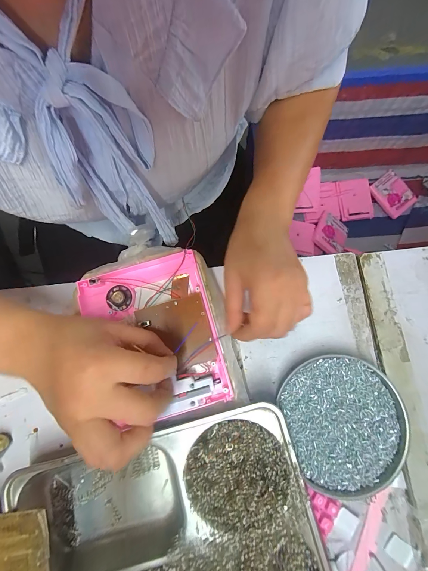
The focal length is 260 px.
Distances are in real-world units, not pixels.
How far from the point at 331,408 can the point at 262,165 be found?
0.896ft

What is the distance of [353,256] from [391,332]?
0.100 m

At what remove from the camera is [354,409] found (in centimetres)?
27.1

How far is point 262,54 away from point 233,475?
36.8cm

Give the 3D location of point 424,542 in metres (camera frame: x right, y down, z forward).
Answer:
(0.215, 0.263, 0.263)

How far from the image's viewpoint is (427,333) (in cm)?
30.3

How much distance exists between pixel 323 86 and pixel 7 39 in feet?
0.941

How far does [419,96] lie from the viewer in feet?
2.504

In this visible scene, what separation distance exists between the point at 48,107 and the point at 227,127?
0.512 ft

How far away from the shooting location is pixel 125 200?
273 millimetres

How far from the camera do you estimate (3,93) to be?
0.170 m

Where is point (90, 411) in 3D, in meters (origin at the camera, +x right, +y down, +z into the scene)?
(-0.084, 0.086, 0.176)

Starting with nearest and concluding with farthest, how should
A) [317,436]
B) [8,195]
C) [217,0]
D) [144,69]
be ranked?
[217,0] → [144,69] → [8,195] → [317,436]

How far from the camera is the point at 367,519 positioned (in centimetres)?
27.3

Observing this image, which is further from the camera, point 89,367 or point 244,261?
point 244,261

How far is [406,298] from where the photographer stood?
1.009ft

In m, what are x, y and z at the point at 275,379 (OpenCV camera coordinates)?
(0.072, 0.111, 0.303)

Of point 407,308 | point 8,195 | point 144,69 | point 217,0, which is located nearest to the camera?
point 217,0

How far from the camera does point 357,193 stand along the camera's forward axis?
102.6cm

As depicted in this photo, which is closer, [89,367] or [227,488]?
[89,367]

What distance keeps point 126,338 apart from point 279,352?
0.589 ft

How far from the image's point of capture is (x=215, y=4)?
158 millimetres

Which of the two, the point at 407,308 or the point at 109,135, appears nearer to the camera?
the point at 109,135
